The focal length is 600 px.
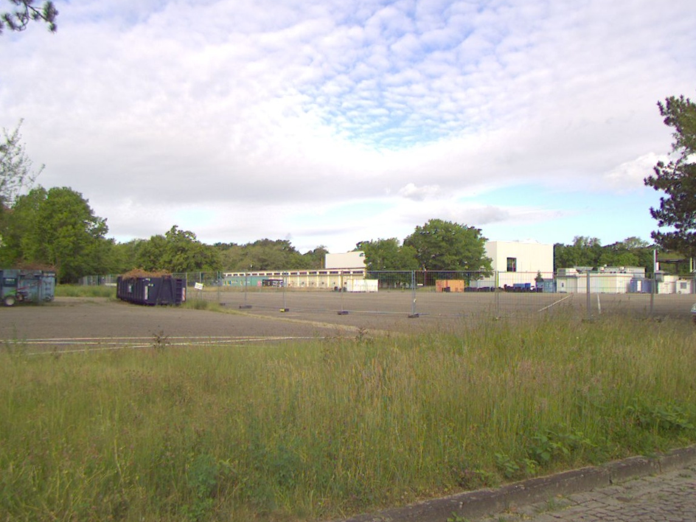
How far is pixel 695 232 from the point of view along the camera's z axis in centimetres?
2862

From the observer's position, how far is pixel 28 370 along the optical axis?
22.5ft

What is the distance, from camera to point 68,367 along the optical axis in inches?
279

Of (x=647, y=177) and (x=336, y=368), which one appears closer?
(x=336, y=368)

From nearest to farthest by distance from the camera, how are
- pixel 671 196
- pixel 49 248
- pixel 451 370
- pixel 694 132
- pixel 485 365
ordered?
pixel 451 370 < pixel 485 365 < pixel 694 132 < pixel 671 196 < pixel 49 248

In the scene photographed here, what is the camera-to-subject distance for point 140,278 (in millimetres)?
32955

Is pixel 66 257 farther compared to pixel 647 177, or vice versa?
pixel 66 257

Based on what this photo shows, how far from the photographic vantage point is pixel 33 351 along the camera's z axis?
8.74m

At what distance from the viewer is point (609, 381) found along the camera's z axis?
7038 mm

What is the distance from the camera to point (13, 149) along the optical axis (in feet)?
92.7

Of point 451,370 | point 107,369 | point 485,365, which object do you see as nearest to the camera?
point 451,370

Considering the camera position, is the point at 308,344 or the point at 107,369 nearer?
the point at 107,369

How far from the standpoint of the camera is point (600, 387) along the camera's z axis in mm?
6820

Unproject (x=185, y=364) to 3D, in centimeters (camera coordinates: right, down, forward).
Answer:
(-189, 115, 676)

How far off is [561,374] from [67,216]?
76338 mm

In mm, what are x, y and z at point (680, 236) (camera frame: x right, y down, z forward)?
(15241, -1038, 28844)

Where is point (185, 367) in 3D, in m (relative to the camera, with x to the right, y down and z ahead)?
(-1.88, 1.17, 6.74)

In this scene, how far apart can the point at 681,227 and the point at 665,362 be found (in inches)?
931

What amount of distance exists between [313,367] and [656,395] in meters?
3.97

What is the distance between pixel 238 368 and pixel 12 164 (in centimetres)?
2402

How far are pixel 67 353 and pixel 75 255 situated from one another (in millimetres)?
71643

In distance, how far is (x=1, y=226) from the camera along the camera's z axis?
90.0ft

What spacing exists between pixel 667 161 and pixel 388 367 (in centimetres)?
2726
